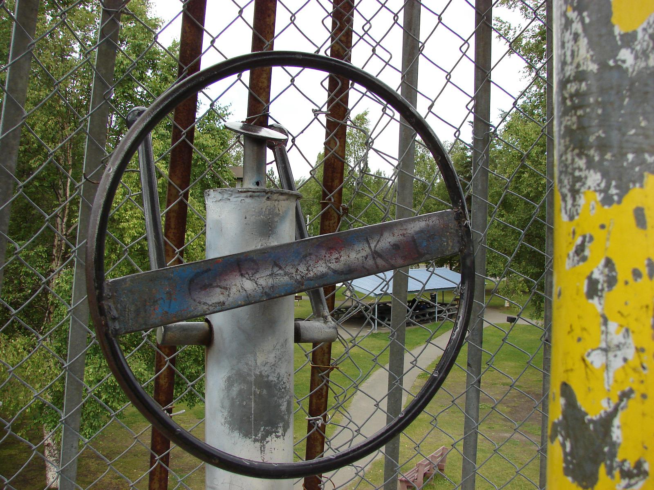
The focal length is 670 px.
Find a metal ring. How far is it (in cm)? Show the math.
Position in the image: (99, 270)
Endpoints: (263, 54), (273, 475)
Size in the image = √((273 − 263)² + (475 − 54)²) = 421 px
Actual size ≈ 42.0 cm
Distance = focal length × actual size / size in the image = 670 × 42.0 / 421 = 66.8 cm
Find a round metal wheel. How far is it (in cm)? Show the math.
Position in the image: (201, 277)
Endpoints: (96, 326), (462, 202)
Size in the image = √((462 − 96)² + (326 − 202)²) = 386 px
Actual size ≈ 38.4 cm
Distance = focal length × actual size / size in the image = 670 × 38.4 / 386 = 66.7 cm
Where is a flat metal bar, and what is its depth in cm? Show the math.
Position in the image: (274, 270)
Endpoints: (104, 310), (458, 228)
Size in the image = √((458 − 104)² + (310 − 228)²) = 363 px
Actual size ≈ 36.6 cm
Distance = focal length × actual size / size in the image = 670 × 36.6 / 363 = 67.6 cm
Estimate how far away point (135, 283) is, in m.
0.646
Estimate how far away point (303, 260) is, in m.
0.687
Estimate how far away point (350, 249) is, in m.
0.705
